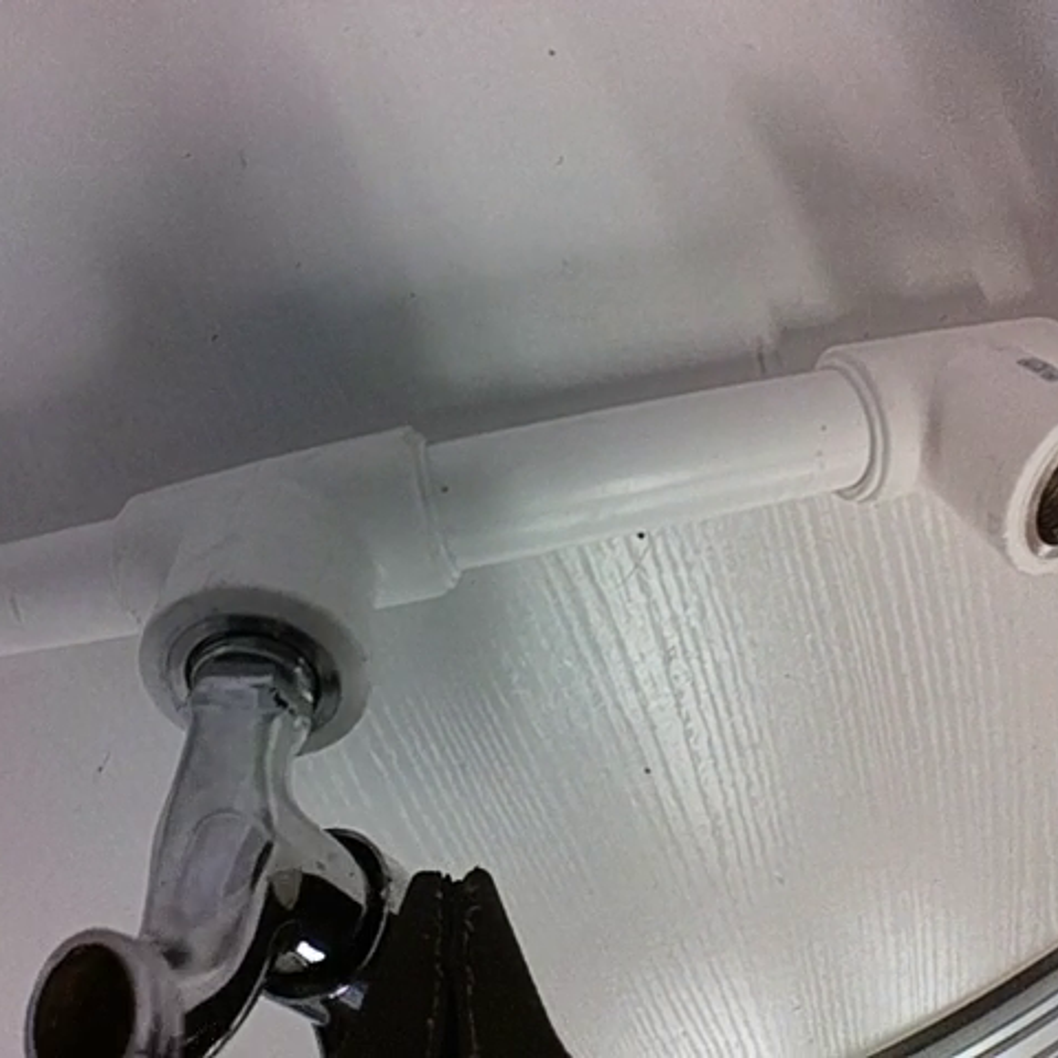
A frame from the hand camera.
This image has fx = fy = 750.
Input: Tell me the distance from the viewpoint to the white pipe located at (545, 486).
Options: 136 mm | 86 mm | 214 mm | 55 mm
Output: 136 mm
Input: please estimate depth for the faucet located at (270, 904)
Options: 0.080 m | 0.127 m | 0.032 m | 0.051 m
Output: 0.080 m
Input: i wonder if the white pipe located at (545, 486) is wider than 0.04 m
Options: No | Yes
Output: No
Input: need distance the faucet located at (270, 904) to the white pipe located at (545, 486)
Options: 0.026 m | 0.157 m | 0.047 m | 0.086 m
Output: 0.086 m
